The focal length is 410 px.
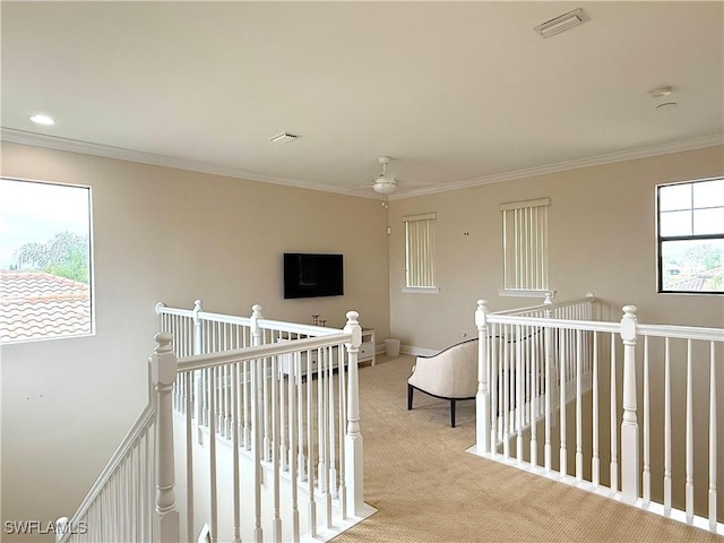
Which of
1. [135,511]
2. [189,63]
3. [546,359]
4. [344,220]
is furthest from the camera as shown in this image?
[344,220]

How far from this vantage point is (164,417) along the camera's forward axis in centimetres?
166

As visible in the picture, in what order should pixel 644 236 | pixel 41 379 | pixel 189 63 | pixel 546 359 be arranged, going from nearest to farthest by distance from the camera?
pixel 189 63 → pixel 546 359 → pixel 41 379 → pixel 644 236

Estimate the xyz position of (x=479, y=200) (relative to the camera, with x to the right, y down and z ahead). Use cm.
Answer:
(169, -102, 595)

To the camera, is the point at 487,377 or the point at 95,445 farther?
the point at 95,445

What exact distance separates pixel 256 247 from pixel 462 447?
11.3 ft

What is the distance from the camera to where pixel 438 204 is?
6.42m

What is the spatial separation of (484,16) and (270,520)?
3.44 meters

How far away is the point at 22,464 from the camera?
142 inches

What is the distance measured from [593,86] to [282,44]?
2151 mm

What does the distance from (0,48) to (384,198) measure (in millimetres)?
5352

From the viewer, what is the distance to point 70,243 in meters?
3.96

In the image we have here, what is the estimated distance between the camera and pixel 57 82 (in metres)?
2.69

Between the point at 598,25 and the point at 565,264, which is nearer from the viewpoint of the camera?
the point at 598,25

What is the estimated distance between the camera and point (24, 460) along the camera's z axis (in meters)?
3.62

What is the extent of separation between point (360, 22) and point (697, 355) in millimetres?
4675

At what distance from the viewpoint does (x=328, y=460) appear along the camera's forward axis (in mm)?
2787

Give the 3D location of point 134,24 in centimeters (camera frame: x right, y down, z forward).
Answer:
(-115, -125, 208)

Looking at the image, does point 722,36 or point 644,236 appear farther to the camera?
point 644,236

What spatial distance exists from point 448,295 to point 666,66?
13.6ft

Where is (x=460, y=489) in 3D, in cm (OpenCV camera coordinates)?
(65, 144, 272)

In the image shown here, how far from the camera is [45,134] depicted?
12.2 ft

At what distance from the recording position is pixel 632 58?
8.20 ft
